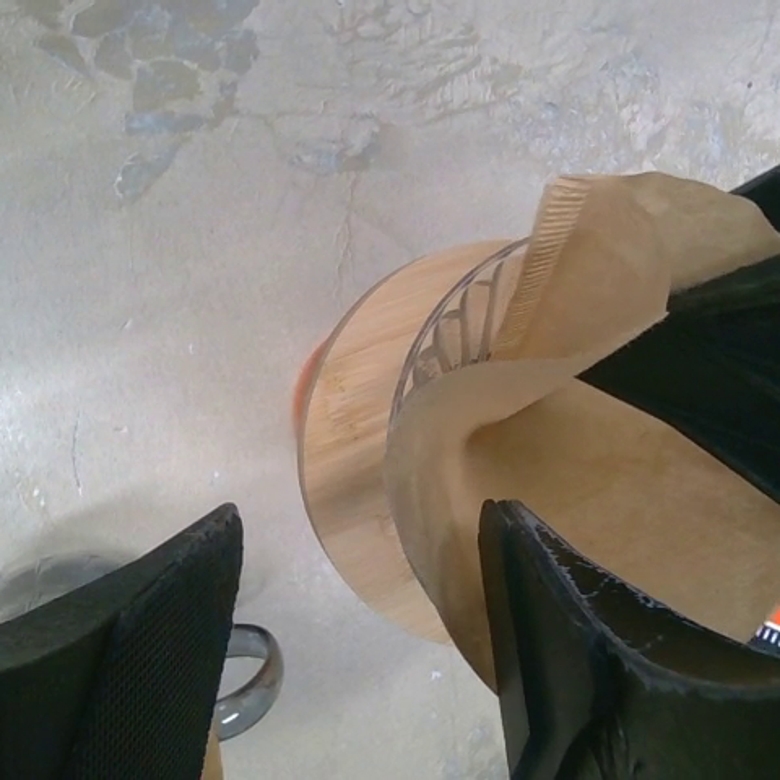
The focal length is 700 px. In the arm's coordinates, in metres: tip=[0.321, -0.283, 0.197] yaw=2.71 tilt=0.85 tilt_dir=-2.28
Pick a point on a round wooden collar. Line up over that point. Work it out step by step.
Round wooden collar: at (353, 429)
Spot straight below the gripper: (332, 481)
Error right in the picture ≈ 0.005 m
Error up in the picture ≈ 0.015 m
Picture right, in the arm's axes = (cos(yaw), sin(yaw)) = (cos(2.71), sin(2.71)) = (-0.908, 0.418)
Picture up, in the arm's axes = (-sin(yaw), cos(yaw)) = (-0.418, -0.908)
Move = error right × picture right + error up × picture up = 0.005 × (-0.908, 0.418) + 0.015 × (-0.418, -0.908) = (-0.011, -0.012) m
Target = tip + move = (0.321, -0.283) + (-0.011, -0.012) = (0.310, -0.295) m
Length of the move = √((-0.011)² + (-0.012)²) = 0.016 m
Lined up to begin with (within 0.02 m)? 0.016 < 0.02, so yes
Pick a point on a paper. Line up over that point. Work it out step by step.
Paper: at (621, 489)
Spot straight below the gripper: (332, 481)
Error right in the picture ≈ 0.058 m
Error up in the picture ≈ 0.004 m
Picture right, in the arm's axes = (cos(yaw), sin(yaw)) = (cos(2.71), sin(2.71)) = (-0.908, 0.418)
Picture up, in the arm's axes = (-sin(yaw), cos(yaw)) = (-0.418, -0.908)
Move = error right × picture right + error up × picture up = 0.058 × (-0.908, 0.418) + 0.004 × (-0.418, -0.908) = (-0.054, 0.021) m
Target = tip + move = (0.321, -0.283) + (-0.054, 0.021) = (0.267, -0.262) m
Length of the move = √((-0.054)² + 0.021²) = 0.058 m
Lined up to begin with (within 0.02 m)? 0.058 ≥ 0.02, so no
